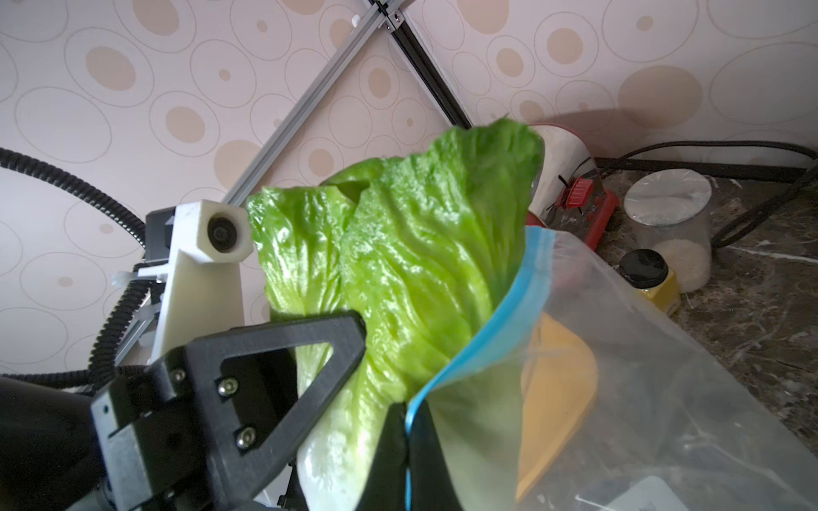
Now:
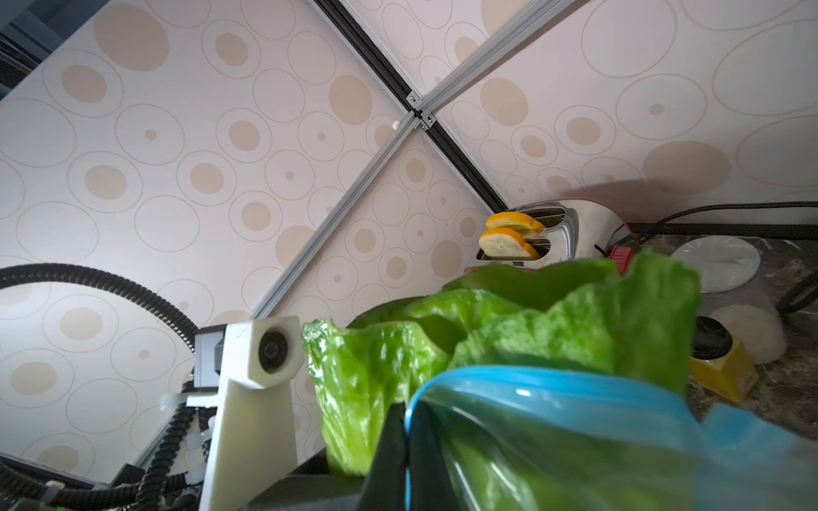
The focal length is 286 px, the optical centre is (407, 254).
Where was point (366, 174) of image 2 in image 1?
[320, 82]
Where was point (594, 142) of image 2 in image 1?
[573, 61]
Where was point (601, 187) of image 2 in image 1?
[574, 116]
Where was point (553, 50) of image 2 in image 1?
out of view
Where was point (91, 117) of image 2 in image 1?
out of view
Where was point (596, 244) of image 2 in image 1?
[560, 175]
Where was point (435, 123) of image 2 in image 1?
[402, 23]
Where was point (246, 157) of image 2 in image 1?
[162, 44]
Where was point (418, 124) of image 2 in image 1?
[383, 22]
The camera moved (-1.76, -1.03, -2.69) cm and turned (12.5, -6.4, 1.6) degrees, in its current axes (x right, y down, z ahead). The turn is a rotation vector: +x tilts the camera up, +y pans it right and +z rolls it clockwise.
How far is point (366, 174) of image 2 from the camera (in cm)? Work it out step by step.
Same point in image 1: (320, 82)
Lens distortion: small, but non-square pixels can throw off triangulation
Depth ≈ 69.1 cm
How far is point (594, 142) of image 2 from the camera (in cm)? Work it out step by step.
Same point in image 1: (573, 61)
Lens distortion: small, but non-square pixels can throw off triangulation
Depth ≈ 51.9 cm
